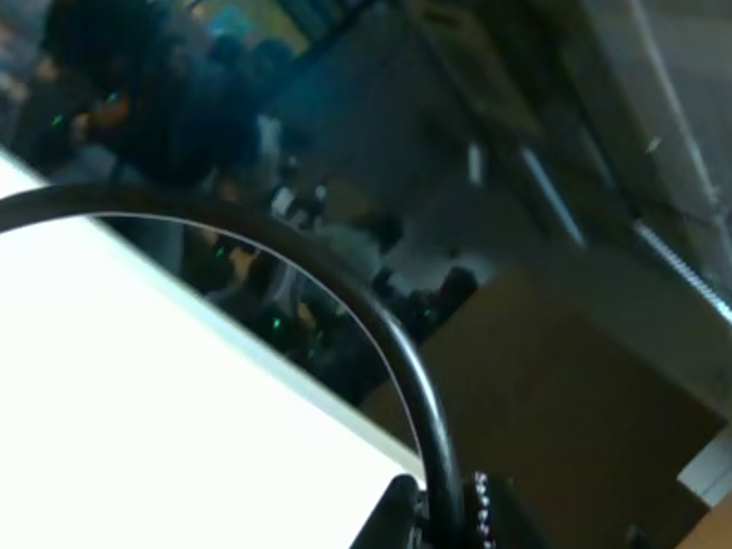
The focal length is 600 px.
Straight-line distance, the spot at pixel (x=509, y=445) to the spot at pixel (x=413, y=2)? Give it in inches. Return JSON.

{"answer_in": 62.6}

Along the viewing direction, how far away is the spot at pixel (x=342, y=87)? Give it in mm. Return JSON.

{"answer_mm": 2148}

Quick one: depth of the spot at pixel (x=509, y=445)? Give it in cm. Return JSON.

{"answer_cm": 123.1}

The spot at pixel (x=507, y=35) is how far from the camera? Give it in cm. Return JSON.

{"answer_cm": 225.9}

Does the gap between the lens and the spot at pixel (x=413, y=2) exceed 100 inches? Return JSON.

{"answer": false}

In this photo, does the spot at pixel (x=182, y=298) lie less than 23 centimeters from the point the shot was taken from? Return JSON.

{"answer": false}

